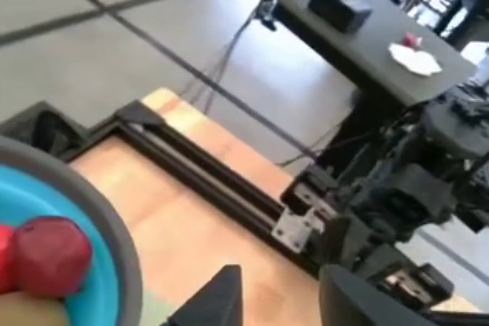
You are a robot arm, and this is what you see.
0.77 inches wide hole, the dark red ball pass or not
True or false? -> false
